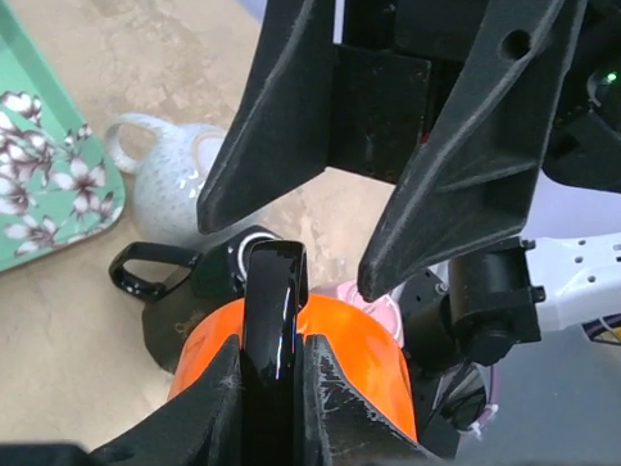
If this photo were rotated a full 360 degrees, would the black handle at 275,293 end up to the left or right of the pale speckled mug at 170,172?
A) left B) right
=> B) right
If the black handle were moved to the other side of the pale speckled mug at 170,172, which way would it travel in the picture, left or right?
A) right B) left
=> B) left
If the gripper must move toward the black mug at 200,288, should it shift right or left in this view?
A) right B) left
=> B) left
